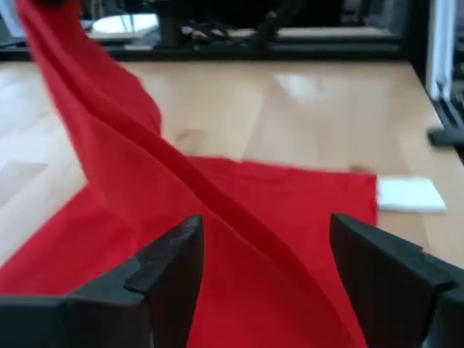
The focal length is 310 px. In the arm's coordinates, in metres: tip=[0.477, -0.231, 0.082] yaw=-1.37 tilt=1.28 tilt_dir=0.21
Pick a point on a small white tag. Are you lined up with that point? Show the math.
Small white tag: pixel (412, 196)
Spot straight below the gripper: (260, 346)
Error right in the image ~ 0.121 m
Error up in the image ~ 0.104 m
Image right, in the arm's axes = (cos(yaw), sin(yaw)) = (cos(-1.37), sin(-1.37)) = (0.199, -0.980)
Image up, in the arm's axes = (-sin(yaw), cos(yaw)) = (0.980, 0.199)
Move = error right * image right + error up * image up = 0.121 * (0.199, -0.980) + 0.104 * (0.980, 0.199) = (0.126, -0.098) m
Goal = tip + move = (0.477, -0.231) + (0.126, -0.098) = (0.603, -0.329) m
Length of the move = sqrt(0.126**2 + (-0.098)**2) = 0.160 m
Lined up (within 0.02 m)? 0.160 >= 0.02, so no
